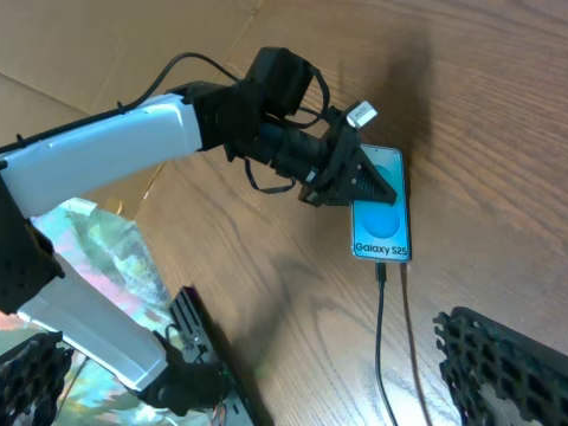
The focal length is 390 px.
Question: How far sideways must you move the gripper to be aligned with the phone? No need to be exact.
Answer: Best guess: 16 cm right.

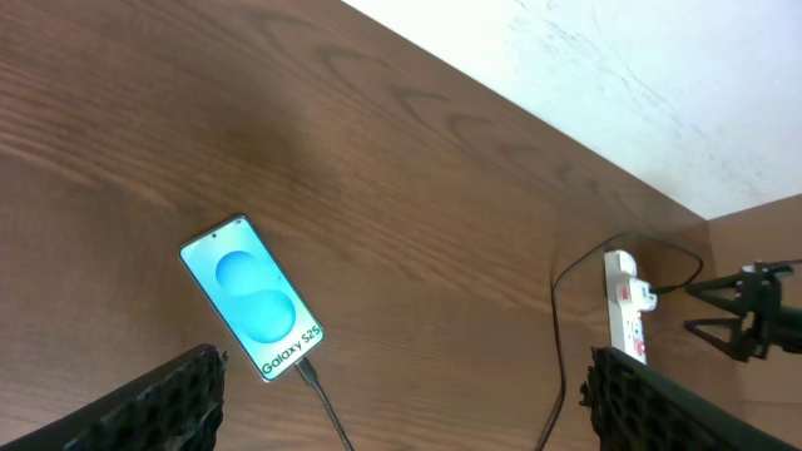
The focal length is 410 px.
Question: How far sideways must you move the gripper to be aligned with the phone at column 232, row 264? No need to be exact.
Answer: Best guess: 16 cm left.

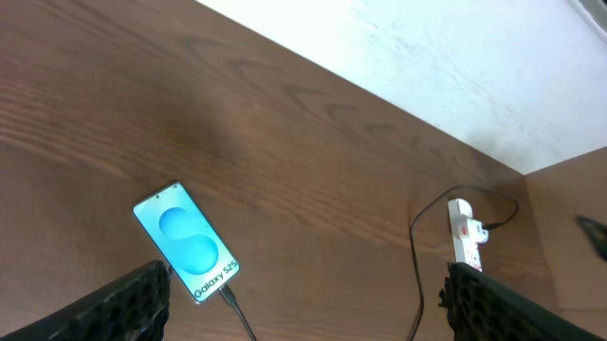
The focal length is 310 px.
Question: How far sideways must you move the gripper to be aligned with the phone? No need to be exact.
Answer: Best guess: 17 cm left.

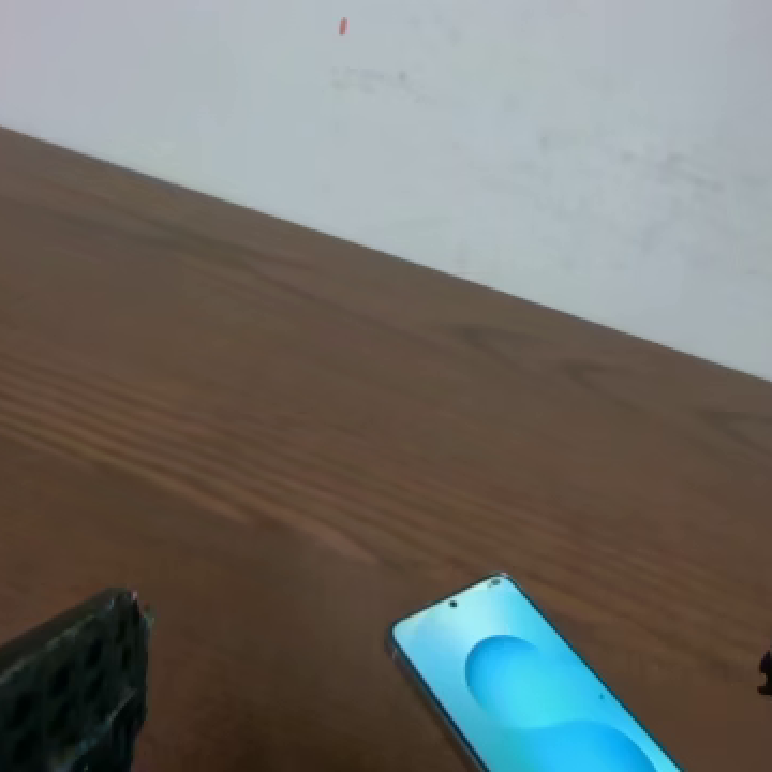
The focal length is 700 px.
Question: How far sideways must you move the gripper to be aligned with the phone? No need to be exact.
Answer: Best guess: 3 cm right.

